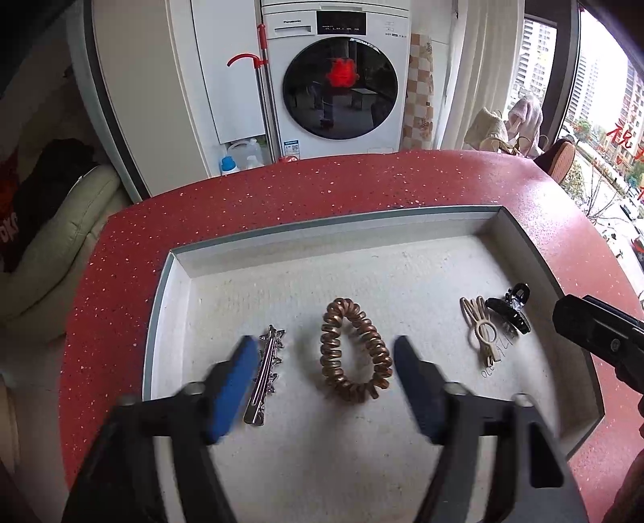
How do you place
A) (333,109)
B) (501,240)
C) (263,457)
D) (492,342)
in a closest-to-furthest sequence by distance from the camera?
1. (263,457)
2. (492,342)
3. (501,240)
4. (333,109)

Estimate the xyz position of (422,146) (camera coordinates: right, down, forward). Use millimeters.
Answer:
(525, -690, 1132)

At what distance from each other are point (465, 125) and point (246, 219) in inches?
43.87

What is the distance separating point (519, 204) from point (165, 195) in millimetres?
467

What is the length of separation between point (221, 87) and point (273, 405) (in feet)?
3.594

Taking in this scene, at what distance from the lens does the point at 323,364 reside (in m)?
0.131

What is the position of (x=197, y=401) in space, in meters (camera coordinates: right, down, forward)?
(-0.042, 0.042, 0.067)

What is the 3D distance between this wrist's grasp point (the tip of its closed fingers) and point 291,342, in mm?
31

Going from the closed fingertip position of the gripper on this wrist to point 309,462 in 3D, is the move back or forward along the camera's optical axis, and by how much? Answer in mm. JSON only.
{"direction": "back", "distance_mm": 23}

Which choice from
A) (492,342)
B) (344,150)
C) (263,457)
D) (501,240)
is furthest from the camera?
(344,150)

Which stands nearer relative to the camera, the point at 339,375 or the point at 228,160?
the point at 339,375

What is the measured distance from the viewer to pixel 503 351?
13.7 centimetres

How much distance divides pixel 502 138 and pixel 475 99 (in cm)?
39.4

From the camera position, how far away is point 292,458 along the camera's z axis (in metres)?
0.110

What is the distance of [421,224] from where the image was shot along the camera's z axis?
185 millimetres

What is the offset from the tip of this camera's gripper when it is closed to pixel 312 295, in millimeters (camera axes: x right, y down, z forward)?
(-8, -21, 42)

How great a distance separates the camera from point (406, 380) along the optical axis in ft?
0.299

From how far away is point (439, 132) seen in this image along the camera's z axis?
1070mm

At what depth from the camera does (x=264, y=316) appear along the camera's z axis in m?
0.164

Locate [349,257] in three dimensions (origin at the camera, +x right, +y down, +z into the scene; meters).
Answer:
(0.020, -0.013, 0.191)

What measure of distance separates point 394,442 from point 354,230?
0.144 meters

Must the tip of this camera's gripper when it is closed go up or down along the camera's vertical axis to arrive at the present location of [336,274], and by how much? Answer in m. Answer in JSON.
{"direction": "up", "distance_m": 0.035}

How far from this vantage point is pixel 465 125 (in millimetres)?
833

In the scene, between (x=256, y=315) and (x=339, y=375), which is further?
(x=256, y=315)

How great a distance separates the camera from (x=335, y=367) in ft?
0.425

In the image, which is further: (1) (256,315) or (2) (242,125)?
(2) (242,125)

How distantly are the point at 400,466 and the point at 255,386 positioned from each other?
96mm
